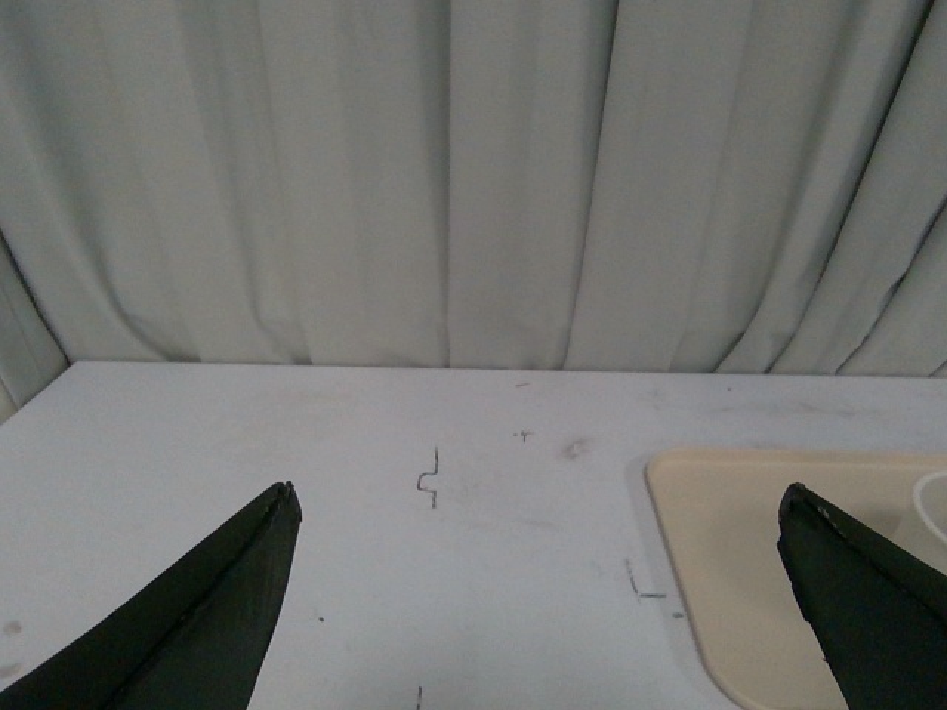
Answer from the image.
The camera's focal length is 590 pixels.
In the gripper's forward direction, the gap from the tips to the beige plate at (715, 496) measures 27 centimeters.
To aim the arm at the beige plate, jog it 18 centimeters right and 25 centimeters down.
